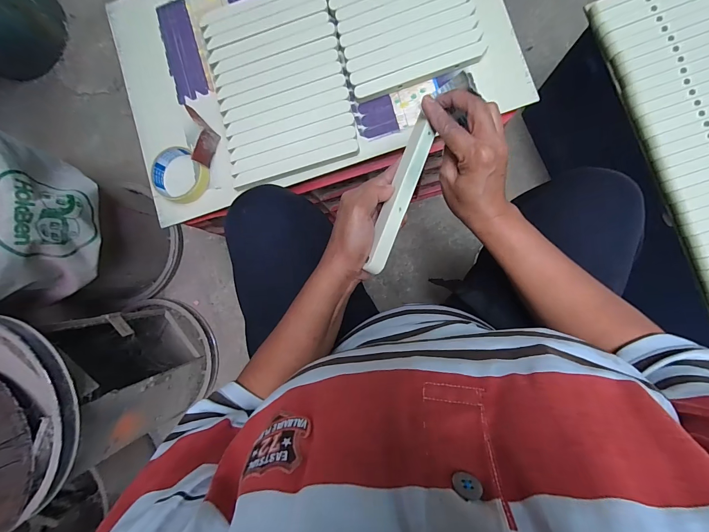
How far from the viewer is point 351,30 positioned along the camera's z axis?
479 mm

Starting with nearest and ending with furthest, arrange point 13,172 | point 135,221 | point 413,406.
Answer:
point 413,406 → point 13,172 → point 135,221

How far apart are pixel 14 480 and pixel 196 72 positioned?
0.613 metres

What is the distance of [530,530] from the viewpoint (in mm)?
137

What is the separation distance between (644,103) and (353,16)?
41.8cm

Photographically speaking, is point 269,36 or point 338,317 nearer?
point 338,317

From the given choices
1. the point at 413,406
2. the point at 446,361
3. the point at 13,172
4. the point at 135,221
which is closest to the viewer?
the point at 413,406

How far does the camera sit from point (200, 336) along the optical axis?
0.788 metres

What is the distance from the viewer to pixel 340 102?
0.478 m

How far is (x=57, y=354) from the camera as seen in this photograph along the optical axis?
18.46 inches

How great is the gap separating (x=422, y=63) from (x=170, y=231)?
67.1 centimetres

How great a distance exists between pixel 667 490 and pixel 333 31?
1.913 ft

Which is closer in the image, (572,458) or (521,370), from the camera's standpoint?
(572,458)

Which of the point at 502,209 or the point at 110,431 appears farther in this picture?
the point at 110,431

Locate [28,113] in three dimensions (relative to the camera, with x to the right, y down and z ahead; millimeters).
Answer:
(-873, -408, 870)

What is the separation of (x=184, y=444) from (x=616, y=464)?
0.262m

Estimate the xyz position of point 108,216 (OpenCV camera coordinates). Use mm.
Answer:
(-496, -99, 655)

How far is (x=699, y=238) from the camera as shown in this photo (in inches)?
16.40

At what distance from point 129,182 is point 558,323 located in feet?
3.165

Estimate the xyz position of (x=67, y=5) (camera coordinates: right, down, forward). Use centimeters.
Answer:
(-74.8, -67.9, 84.8)

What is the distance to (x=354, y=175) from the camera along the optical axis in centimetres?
50.2

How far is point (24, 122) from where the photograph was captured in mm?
869

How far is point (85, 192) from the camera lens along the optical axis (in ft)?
1.809
